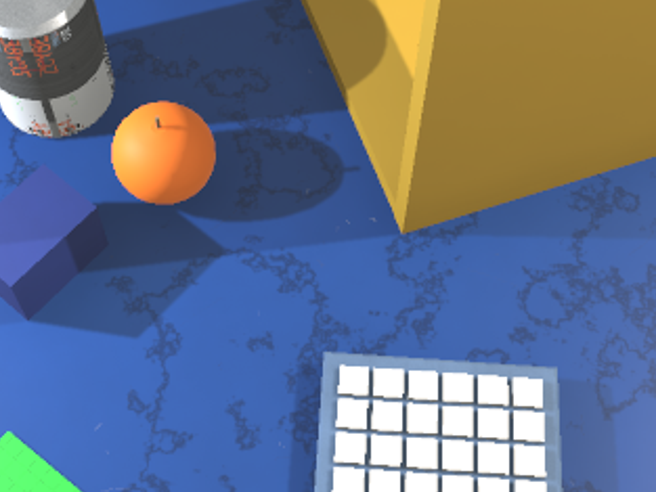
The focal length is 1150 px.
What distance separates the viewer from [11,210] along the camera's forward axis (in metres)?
0.650

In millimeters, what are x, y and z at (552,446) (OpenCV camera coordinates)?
(120, 107, 625)

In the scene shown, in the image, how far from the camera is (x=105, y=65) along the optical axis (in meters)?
0.710

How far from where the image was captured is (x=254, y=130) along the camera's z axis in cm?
73.3

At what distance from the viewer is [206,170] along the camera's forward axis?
0.679 metres

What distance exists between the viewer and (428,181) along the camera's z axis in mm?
651

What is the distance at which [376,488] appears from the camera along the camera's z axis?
0.610 m

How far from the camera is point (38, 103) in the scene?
0.689 m

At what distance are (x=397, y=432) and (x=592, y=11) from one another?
0.795 ft

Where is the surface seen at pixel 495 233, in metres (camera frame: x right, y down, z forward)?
(0.102, -0.008, 0.702)

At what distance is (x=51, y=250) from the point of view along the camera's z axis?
25.18 inches
